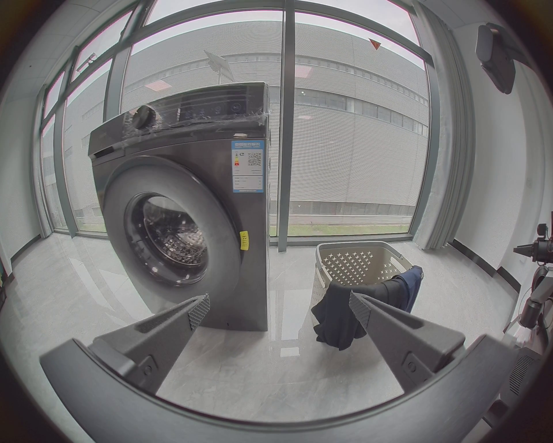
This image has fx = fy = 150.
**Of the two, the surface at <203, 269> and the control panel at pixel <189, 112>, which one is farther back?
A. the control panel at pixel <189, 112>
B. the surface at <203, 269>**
B

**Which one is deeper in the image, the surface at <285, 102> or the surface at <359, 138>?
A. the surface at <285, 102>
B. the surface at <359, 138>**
B

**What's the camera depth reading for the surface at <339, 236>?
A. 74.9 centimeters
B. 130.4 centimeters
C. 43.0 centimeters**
B

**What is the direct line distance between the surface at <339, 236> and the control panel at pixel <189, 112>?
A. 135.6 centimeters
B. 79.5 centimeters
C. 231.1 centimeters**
A

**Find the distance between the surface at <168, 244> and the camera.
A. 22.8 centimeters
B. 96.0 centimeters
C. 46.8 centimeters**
C

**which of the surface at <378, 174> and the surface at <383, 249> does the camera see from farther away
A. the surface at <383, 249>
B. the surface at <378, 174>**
B

